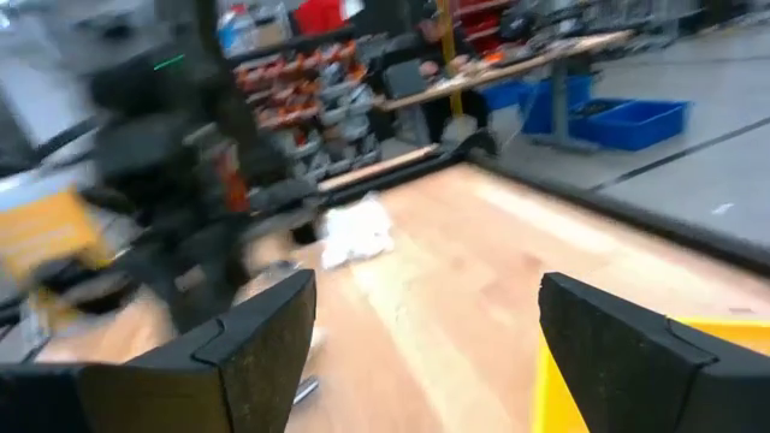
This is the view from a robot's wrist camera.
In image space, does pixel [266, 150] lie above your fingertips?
yes

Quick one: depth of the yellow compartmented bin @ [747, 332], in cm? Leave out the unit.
23.2

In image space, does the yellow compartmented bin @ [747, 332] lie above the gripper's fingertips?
no

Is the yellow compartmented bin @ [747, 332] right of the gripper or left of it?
right

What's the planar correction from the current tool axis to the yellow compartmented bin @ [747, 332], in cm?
right by 20.6 and down by 9.0

